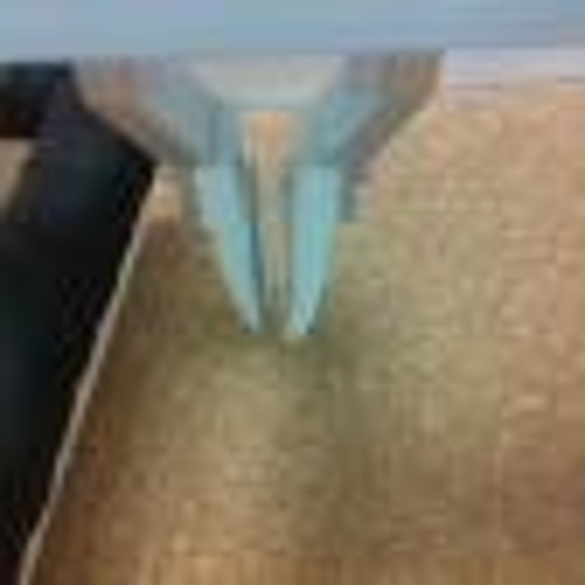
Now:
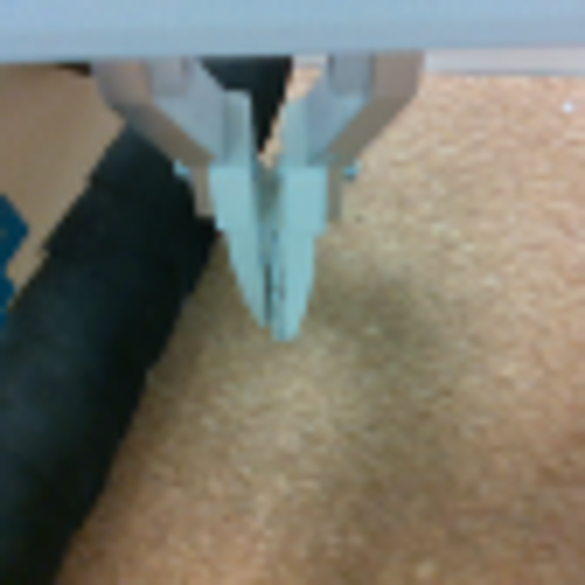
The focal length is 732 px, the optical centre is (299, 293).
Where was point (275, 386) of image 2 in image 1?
hidden
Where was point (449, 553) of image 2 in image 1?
[202, 523]
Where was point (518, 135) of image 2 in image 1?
[264, 159]
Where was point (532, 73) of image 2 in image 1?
[275, 104]
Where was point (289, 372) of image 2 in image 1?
hidden
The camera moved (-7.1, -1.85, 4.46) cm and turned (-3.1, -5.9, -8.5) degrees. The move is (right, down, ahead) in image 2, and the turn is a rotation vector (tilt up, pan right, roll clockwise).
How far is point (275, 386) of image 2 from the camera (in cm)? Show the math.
In image 1: hidden, so can't triangulate
Estimated depth ≈ 30.3 cm
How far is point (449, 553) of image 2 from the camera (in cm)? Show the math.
In image 1: (202, 523)
Lens distortion: small
Without the rotation = (202, 523) rotated by (3.1, 5.9, 8.5) degrees = (249, 467)
Parallax in x = 249 - 449 = -200 px
Pixels from centre = 249 - 299 = -50 px
Depth = (focal length × move right - pixels from centre × move ahead) / parallax = (732 × (-7.1) - (-50) × 4.46) / (-200) = (-5197.2 - (-223)) / (-200) = -4974.2 / (-200) = 24.9 cm
